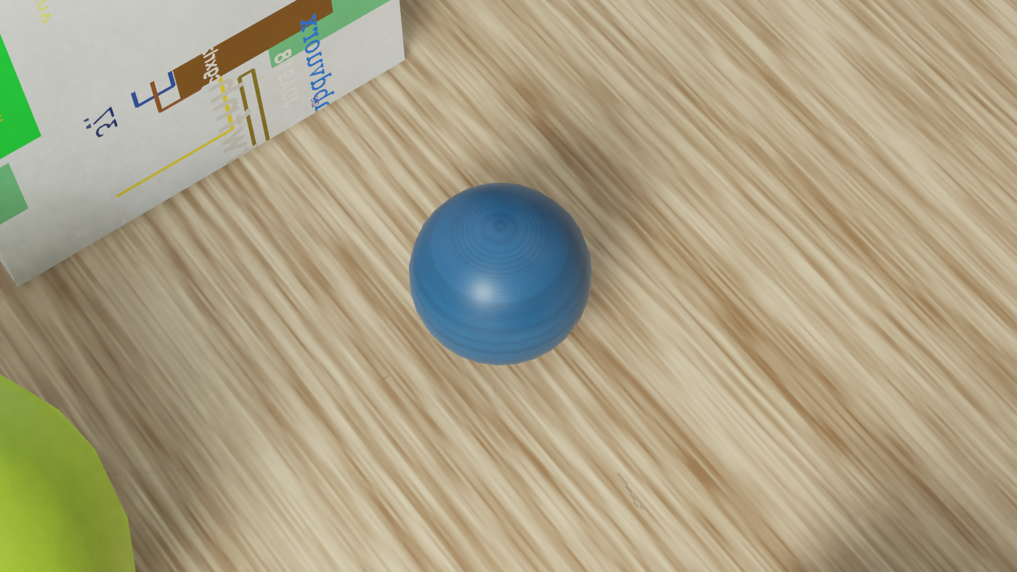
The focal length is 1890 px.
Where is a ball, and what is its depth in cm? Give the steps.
Position in the image: (500, 274)
Endpoints: (409, 273), (591, 273)
Size in pixels = 591 - 409 = 182 px
True size ≈ 3.3 cm
Depth = focal length · true size / size in pixels = 1890 · 3.3 / 182 = 34.3 cm
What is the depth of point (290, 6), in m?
0.352
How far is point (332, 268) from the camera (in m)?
0.367
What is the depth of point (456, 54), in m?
0.392
